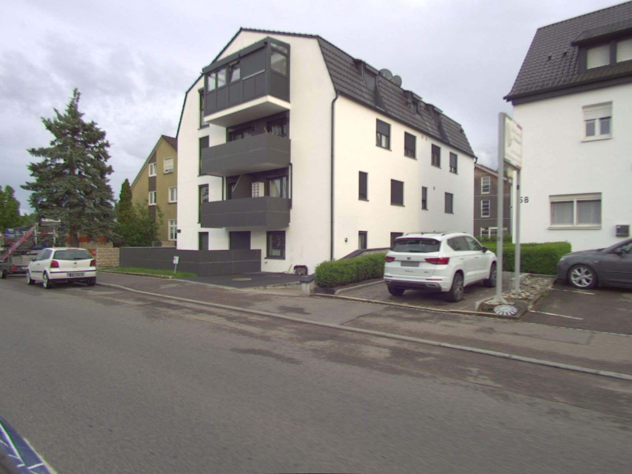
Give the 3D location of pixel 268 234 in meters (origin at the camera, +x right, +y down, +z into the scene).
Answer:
(-2.44, -0.15, 20.12)

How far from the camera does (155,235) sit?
1311 inches

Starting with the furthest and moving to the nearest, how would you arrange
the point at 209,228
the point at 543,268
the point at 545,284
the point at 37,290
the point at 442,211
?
the point at 442,211
the point at 209,228
the point at 37,290
the point at 543,268
the point at 545,284

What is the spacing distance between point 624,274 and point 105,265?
2611cm

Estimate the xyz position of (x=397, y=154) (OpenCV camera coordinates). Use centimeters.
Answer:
(445, -439, 2145)

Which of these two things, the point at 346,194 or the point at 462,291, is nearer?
the point at 462,291

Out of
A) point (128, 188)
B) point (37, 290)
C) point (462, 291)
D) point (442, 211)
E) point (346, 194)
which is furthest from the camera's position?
point (128, 188)

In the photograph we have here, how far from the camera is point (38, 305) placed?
10.6 m

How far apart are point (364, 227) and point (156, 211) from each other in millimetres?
22436

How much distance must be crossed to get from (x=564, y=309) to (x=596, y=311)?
0.53m

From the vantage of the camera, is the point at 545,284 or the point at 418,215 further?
the point at 418,215

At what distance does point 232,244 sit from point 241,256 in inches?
115

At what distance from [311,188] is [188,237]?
34.4 feet

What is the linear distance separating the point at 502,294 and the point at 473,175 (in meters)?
23.4

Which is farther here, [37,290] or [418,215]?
[418,215]

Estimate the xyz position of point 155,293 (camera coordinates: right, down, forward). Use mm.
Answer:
(-5245, 1780, 12852)

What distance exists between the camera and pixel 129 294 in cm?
1289

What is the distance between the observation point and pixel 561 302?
849cm

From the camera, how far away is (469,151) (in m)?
30.1

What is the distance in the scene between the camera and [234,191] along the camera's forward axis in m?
19.6

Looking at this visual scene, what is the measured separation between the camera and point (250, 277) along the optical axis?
1713cm

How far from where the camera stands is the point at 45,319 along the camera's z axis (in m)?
8.27

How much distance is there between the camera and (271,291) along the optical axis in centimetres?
1339
